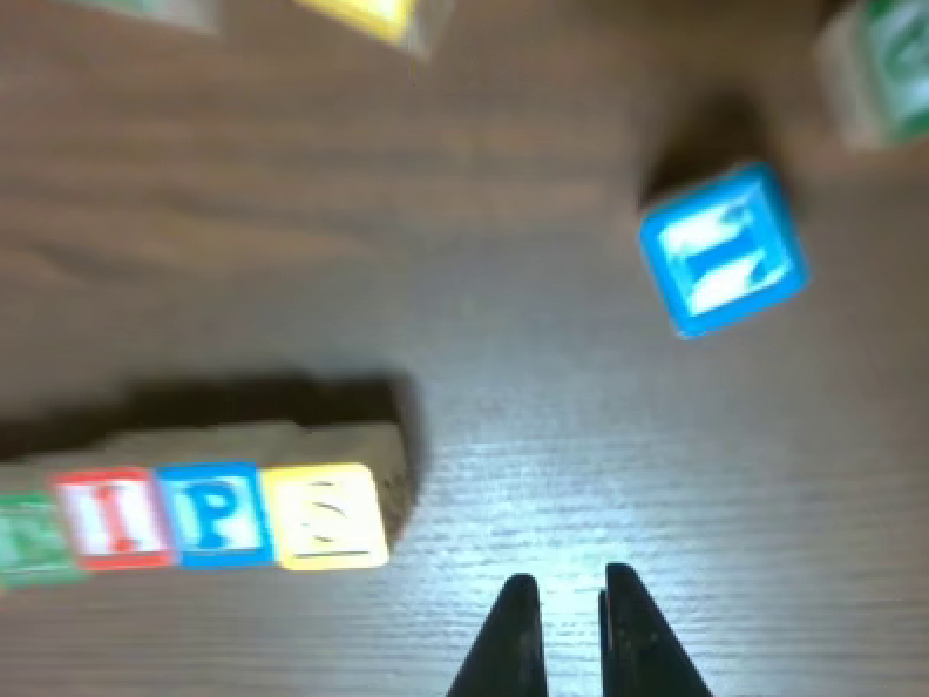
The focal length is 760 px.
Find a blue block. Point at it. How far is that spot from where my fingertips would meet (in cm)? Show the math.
Where the fingertips would meet: pixel (546, 635), depth ~ 9.5 cm
Blue block: pixel (721, 245), depth ~ 17.4 cm
Ahead = object depth - fingertip depth = 17.4 - 9.5 = 7.9 cm
Right of the fingertips ~ 4.0 cm
Down from the fingertips ~ -6.0 cm
Total distance = sqrt(ahead**2 + right**2 + down**2) = sqrt(7.9**2 + 4.0**2 + (-6.0)**2) = 10.7 cm
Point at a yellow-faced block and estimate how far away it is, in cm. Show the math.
Position in the image: (317, 496)
Edges: (271, 521), (381, 512)
Span in the image = sqrt((381 - 271)**2 + (521 - 512)**2) = 110 px
True span ~ 3.0 cm
Depth = focal length * true span / span in the image = 760 * 3.0 / 110 = 20.7 cm
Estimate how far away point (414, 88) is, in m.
0.200
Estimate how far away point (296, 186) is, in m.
0.210
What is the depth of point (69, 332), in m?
0.228
